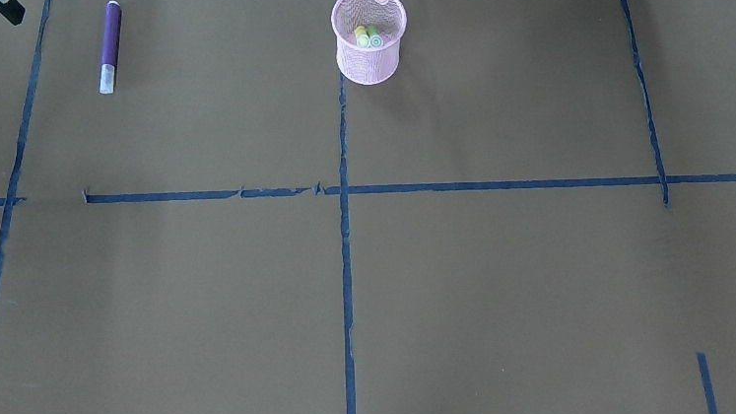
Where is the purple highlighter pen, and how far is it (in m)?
(112, 22), 0.908 m
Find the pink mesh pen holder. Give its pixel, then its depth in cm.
(368, 42), 80.5 cm
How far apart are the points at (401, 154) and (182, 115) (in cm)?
28.2
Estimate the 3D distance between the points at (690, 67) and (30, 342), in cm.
88.1
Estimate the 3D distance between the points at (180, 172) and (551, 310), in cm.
47.3
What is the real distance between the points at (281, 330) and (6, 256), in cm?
33.1
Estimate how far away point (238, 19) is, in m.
0.925
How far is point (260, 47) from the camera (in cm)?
91.3
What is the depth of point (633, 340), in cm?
77.5
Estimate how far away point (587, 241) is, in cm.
81.8
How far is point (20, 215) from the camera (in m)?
0.806
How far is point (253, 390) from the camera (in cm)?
73.9
